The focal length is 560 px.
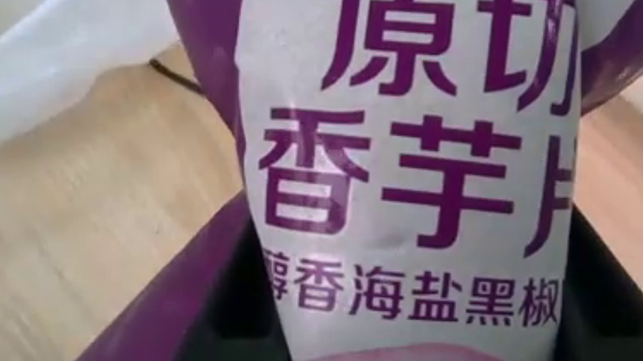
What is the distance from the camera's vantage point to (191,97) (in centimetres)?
38.8

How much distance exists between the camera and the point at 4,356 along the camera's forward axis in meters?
0.24

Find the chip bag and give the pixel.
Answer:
(413,174)

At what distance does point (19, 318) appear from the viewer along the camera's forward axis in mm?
255

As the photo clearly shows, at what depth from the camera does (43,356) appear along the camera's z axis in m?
0.25
